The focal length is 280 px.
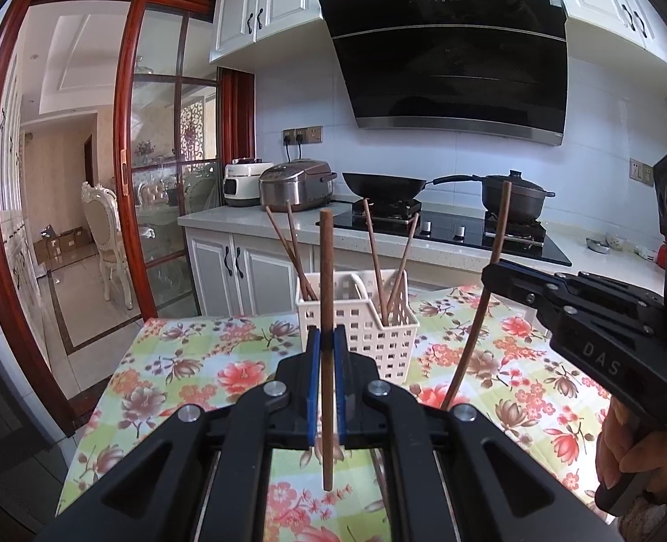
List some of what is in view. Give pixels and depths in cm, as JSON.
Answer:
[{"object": "worktop", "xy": [193, 367], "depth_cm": 39.3}, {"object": "divided basket", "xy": [357, 330], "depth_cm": 32.1}]

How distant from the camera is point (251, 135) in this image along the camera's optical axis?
4.968 ft

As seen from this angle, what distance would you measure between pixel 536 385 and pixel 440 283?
39.7 cm

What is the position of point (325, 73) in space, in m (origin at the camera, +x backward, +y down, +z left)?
(-1.188, -1.034, 0.037)

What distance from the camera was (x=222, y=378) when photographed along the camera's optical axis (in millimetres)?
376

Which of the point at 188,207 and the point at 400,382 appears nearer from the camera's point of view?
the point at 400,382

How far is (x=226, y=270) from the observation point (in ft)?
3.725

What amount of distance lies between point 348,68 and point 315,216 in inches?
25.27

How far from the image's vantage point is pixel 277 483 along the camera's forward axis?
0.744 feet

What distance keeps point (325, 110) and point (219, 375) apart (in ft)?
4.381

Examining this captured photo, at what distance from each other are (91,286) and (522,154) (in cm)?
382.7

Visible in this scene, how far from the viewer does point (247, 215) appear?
3.677 feet

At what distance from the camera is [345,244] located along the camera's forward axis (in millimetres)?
780

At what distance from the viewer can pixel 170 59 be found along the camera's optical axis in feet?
3.236

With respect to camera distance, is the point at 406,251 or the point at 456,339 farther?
the point at 456,339

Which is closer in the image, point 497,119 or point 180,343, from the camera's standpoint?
point 180,343

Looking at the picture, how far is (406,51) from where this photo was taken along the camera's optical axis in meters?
0.762

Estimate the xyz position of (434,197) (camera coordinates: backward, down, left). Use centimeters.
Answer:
(-116.7, -32.8, -45.8)
